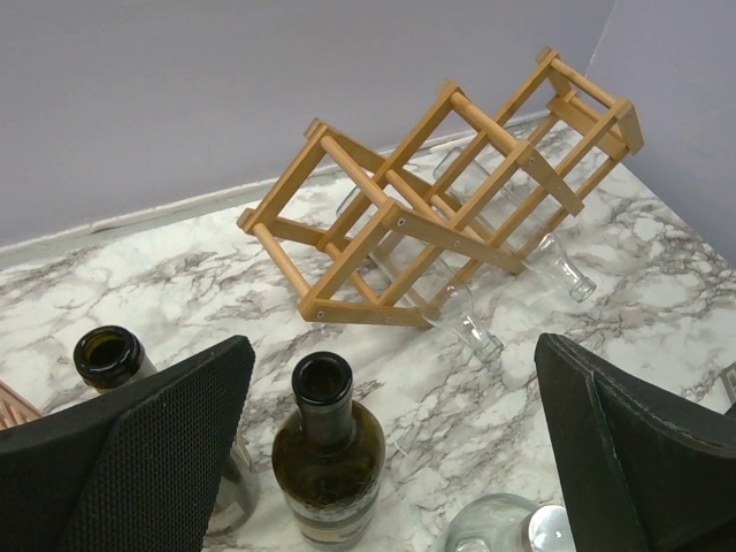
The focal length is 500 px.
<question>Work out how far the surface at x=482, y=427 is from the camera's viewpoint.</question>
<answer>529 mm</answer>
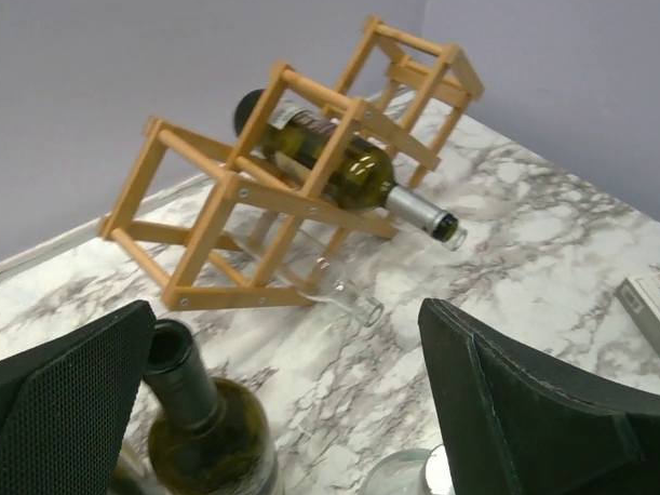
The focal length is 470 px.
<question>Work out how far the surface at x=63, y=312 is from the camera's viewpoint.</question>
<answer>558 mm</answer>
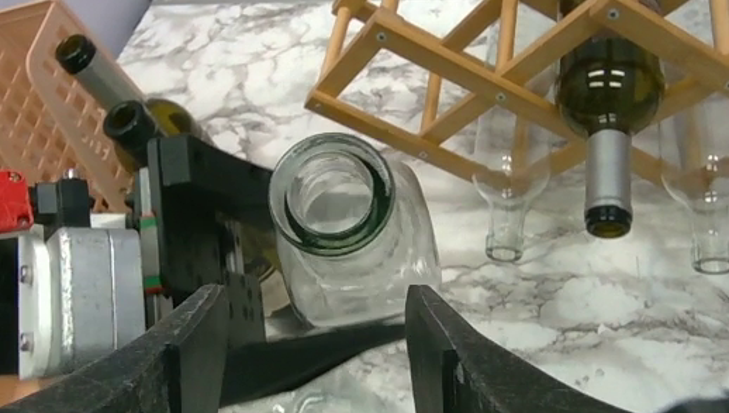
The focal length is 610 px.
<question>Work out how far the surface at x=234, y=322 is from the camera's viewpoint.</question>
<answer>261 mm</answer>
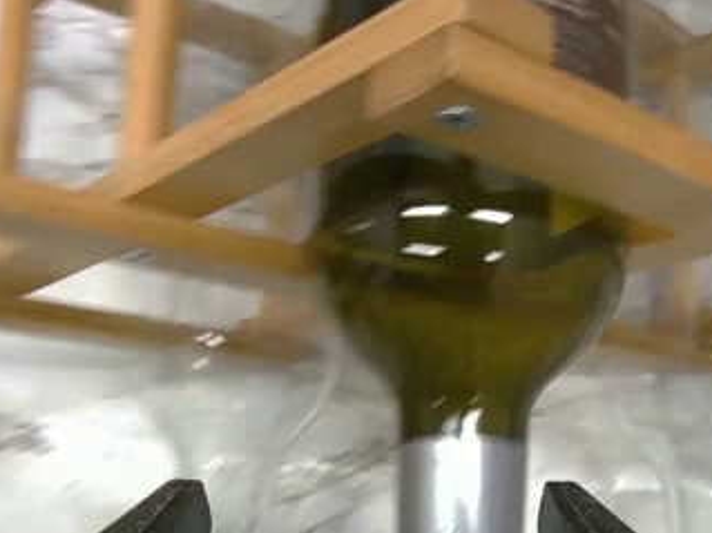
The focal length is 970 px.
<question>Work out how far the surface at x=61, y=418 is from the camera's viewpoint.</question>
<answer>383 mm</answer>
